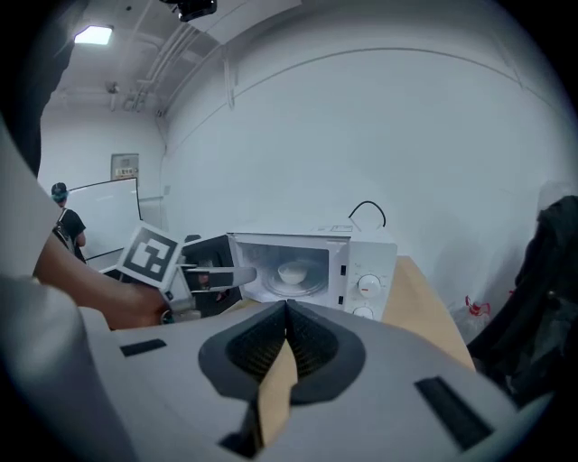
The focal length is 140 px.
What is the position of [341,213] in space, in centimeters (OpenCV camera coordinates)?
(30.6, -8.8, 74.7)

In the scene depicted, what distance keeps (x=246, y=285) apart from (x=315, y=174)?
68.0cm

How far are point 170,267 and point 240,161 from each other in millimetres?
1041

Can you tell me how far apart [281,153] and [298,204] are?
35.1 cm

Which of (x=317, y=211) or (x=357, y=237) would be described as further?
(x=317, y=211)

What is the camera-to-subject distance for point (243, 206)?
3.437 feet

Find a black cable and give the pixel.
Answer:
(368, 201)

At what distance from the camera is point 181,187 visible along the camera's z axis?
1.448m

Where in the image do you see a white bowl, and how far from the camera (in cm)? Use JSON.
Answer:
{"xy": [293, 271], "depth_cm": 41.4}

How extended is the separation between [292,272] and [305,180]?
58.2cm

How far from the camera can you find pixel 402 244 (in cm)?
63.3

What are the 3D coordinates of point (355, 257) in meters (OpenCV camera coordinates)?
(0.111, 0.048, 0.210)

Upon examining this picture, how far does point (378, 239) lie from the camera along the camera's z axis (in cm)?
20.2

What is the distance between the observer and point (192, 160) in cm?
124.4

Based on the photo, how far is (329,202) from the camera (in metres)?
0.765

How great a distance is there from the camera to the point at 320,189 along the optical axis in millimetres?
769

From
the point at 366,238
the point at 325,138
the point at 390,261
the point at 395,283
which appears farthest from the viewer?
the point at 325,138

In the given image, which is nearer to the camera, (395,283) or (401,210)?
(395,283)

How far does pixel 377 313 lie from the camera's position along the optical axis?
8.14 inches
